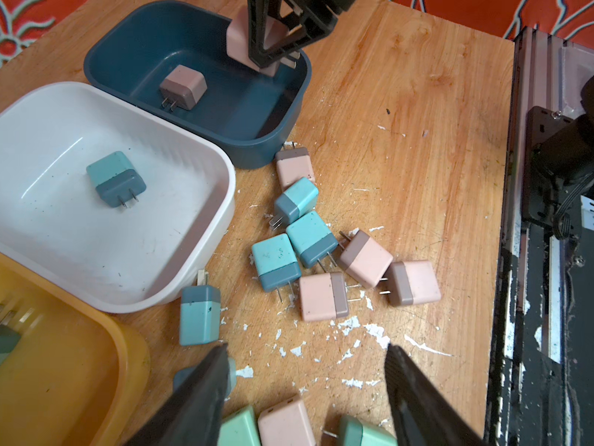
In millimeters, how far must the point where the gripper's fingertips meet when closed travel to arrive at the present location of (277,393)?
173

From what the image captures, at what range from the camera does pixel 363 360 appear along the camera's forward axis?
0.250 m

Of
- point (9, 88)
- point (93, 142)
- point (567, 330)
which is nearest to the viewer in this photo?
point (567, 330)

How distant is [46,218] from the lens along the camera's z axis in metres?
0.281

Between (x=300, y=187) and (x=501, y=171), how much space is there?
0.291 meters

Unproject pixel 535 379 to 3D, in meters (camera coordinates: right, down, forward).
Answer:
(0.245, 0.150, 0.254)

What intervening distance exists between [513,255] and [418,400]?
0.329 metres

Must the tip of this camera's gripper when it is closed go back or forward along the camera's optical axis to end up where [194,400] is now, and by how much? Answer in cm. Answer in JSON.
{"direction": "back", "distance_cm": 2.6}

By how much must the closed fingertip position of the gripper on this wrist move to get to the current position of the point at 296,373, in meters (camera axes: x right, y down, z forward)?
(-0.003, 0.087, 0.146)

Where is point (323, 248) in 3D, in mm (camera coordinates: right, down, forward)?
(28, 25, 259)

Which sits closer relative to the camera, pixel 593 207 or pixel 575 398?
pixel 575 398

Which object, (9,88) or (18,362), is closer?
(18,362)

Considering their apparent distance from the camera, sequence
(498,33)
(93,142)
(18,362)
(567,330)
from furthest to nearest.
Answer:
(498,33), (93,142), (567,330), (18,362)

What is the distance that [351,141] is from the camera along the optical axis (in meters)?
0.343

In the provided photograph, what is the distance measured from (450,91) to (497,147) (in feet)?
0.366

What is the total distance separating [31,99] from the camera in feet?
0.861

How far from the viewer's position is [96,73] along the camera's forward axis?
0.289 metres

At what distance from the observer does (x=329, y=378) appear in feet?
0.797

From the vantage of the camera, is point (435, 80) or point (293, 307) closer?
point (293, 307)

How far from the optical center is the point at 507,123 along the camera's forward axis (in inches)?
14.63

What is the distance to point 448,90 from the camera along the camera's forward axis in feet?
1.274

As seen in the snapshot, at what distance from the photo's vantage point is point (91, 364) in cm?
23.6

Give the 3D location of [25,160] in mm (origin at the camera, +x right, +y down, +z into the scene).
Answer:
(-294, -63, 277)

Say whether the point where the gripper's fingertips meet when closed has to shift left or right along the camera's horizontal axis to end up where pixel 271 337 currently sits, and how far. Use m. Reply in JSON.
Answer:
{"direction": "left", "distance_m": 0.027}

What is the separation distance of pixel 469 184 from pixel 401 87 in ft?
0.575

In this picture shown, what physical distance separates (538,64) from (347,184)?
17.59 inches

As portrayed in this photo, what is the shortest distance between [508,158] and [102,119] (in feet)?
1.774
